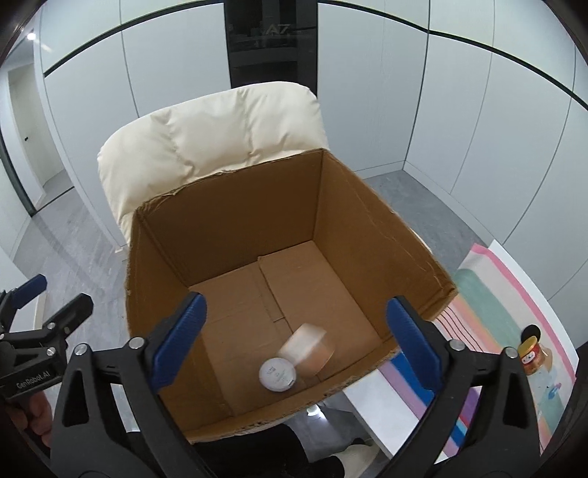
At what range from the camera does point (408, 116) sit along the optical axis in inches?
45.62

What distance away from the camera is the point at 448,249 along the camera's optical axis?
982mm

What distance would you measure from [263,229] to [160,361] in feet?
1.10

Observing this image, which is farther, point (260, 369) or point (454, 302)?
point (454, 302)

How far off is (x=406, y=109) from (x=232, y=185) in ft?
4.30

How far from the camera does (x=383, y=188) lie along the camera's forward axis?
131.7 centimetres

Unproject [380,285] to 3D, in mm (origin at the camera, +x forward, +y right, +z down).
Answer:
(311, 127, 81)

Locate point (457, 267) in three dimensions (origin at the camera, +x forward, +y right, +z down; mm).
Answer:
(906, 812, 184)

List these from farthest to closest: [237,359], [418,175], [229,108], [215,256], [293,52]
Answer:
[418,175] > [293,52] > [229,108] > [215,256] > [237,359]

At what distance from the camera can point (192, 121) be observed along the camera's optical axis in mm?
390

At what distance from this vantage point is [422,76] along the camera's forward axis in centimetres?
97.0

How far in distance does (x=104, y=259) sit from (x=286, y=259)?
1211 millimetres

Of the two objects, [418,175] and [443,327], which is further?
[418,175]

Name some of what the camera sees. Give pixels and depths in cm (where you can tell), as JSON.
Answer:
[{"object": "round white jar", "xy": [278, 374], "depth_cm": 28.8}, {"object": "orange jar", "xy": [529, 354]}, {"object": "striped mat", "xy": [514, 316]}, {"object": "cardboard box", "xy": [228, 228], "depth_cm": 35.2}, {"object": "small white carton", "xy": [306, 348], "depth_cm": 31.3}, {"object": "cream chair", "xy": [220, 129], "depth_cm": 42.1}]

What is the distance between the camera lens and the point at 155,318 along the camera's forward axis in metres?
0.21

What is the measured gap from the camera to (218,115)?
0.41 meters

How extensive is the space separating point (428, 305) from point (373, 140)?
1189mm

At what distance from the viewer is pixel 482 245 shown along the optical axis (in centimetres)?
97.9
